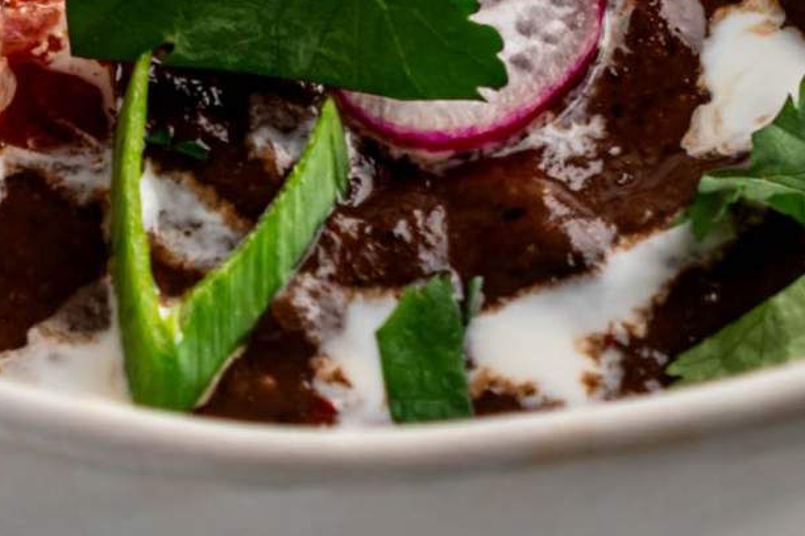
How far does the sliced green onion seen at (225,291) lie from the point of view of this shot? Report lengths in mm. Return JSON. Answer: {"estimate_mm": 310}
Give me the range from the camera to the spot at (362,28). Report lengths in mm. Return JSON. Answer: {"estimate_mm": 318}
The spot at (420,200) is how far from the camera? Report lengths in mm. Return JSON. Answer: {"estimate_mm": 321}
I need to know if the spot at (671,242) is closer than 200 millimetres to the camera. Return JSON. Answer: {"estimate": false}
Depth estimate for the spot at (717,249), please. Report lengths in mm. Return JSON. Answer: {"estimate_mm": 317}
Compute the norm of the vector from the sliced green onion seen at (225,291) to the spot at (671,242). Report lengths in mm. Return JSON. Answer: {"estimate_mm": 33}
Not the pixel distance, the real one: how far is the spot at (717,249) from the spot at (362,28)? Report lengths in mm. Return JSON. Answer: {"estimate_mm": 30}
